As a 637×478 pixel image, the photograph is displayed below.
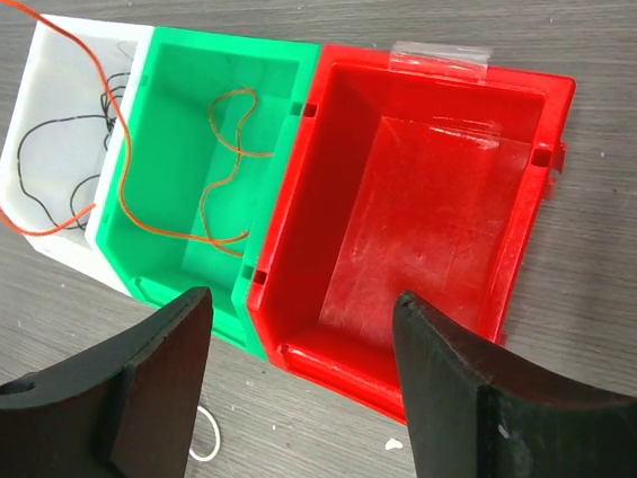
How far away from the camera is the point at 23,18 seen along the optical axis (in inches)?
19.33

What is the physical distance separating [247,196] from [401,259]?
0.397ft

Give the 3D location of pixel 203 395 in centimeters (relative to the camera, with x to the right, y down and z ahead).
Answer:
(-8.4, 11.5, 35.5)

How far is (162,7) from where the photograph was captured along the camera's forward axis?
16.05 inches

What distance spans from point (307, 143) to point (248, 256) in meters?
0.066

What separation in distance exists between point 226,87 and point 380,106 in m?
0.123

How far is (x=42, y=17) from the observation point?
0.344 metres

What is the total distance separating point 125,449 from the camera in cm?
8.0

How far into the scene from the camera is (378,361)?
282mm

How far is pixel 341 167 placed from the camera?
0.283 meters

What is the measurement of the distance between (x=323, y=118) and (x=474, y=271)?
0.122 meters

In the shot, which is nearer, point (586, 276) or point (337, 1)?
point (586, 276)

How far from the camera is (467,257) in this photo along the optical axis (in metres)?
0.283

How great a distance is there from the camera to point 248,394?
1.113ft

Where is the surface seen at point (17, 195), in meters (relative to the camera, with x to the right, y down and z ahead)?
(-0.229, -0.033, 0.365)

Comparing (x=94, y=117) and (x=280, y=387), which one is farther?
(x=94, y=117)

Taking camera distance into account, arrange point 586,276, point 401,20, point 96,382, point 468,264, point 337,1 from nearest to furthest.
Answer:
point 96,382 < point 586,276 < point 468,264 < point 401,20 < point 337,1
